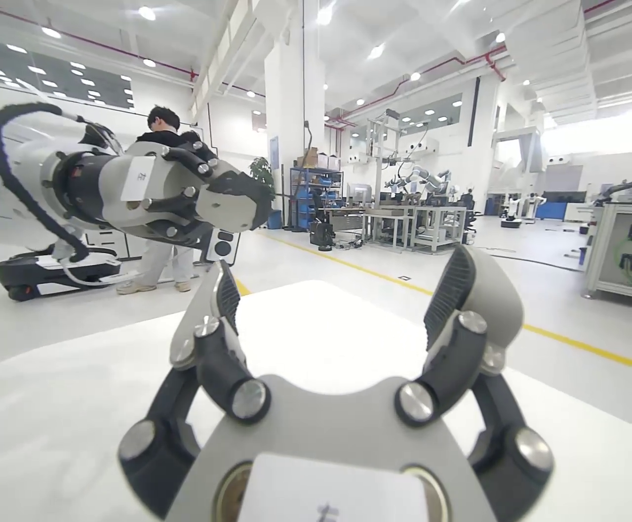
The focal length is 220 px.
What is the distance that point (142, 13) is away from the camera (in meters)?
4.391

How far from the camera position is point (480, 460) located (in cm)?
6.0

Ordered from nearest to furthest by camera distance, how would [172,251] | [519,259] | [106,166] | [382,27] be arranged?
1. [106,166]
2. [172,251]
3. [519,259]
4. [382,27]

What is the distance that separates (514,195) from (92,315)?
26.712 ft

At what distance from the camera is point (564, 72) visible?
14.814ft

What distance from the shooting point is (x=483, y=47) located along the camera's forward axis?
4.925 metres

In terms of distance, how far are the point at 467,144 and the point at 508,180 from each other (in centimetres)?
146.4

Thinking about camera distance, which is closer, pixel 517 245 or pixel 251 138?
pixel 517 245

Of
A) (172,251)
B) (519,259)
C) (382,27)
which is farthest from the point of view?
(382,27)

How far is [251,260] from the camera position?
10.391ft

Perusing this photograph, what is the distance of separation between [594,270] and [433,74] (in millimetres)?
6184

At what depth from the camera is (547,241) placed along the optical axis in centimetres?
455.6

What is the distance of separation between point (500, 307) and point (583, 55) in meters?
7.087

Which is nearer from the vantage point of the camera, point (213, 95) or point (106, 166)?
point (106, 166)

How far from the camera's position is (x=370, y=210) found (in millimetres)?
4428

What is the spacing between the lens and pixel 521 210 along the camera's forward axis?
5.880m

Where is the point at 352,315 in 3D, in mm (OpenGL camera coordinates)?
(40, -163, -503)

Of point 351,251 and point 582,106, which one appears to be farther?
point 582,106

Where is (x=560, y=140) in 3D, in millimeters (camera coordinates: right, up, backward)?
(5868, 2716, -5732)

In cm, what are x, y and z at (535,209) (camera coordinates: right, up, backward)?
(545.5, 95.3, -598.7)

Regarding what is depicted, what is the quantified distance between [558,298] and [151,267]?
3.837 m

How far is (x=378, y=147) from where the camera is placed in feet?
14.451

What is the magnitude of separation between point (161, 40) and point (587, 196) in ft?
35.311
